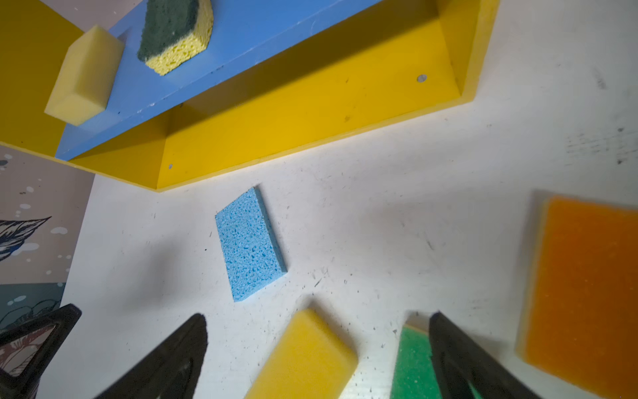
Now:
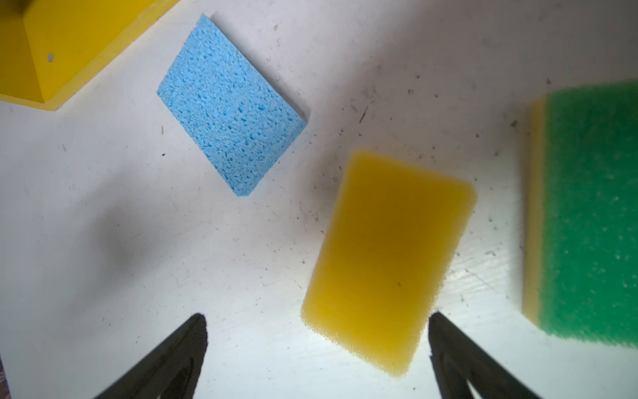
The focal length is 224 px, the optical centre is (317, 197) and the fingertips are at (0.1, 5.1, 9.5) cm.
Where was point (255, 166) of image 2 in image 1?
[249, 288]
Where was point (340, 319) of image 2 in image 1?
out of view
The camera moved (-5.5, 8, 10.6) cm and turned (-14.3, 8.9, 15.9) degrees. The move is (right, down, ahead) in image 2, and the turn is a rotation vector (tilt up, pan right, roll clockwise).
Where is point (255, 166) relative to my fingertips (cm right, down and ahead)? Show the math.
Match in image 1: (249, 288)
Lens distortion: small, but non-square pixels can throw off triangulation
Depth by eye ≈ 16.7 cm
Right of the camera ≈ -4.7 cm
Down from the camera ≈ -2.1 cm
From the fingertips = (right, down, depth) - fingertips = (-4.7, -2.1, 16.7) - (0.1, 5.1, 9.5) = (-4.8, -7.2, 7.2) cm
Would the fingertips close on that exact spot? no
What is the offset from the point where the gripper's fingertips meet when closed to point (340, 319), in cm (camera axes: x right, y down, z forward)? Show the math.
Match in image 1: out of view, so can't triangulate
Depth by eye ≈ 13.9 cm
Right of the camera ≈ 1.4 cm
Down from the camera ≈ 7.0 cm
From the fingertips = (right, down, depth) - fingertips = (1.4, 7.0, 13.9) - (0.1, 5.1, 9.5) = (1.3, 1.9, 4.4) cm
Would the fingertips close on that exact spot? no
